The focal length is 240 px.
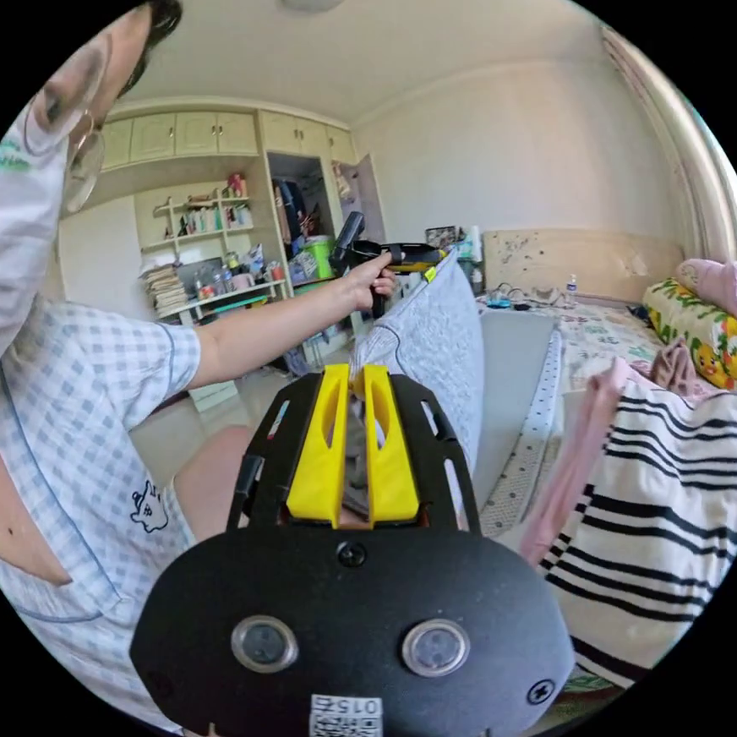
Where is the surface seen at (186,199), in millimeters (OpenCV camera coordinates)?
(-2713, -2585, 2435)

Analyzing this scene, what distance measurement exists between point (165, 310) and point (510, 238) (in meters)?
4.368

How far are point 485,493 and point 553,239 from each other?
11.106ft

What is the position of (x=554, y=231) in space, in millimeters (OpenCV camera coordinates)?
(2383, -1749, 2216)

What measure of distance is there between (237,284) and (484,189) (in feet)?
11.898

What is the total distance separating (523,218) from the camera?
2.451m

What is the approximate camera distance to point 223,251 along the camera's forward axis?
3.012 m

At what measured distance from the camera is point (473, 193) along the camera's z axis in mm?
2730

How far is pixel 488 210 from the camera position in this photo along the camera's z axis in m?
2.724

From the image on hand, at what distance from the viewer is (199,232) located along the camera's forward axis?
8.474ft

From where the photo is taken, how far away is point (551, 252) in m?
2.333

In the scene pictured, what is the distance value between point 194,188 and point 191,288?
68.25 inches

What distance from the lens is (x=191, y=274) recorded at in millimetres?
2598

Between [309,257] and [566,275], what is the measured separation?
3.599 m

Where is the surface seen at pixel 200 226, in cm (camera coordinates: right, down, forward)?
(-237.4, -204.4, 257.4)

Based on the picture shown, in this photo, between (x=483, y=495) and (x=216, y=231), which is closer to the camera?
(x=483, y=495)

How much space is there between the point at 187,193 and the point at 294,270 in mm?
2209

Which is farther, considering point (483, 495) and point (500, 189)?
point (500, 189)

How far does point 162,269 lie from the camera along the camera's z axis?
1.943m

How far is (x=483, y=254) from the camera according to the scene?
9.741 ft
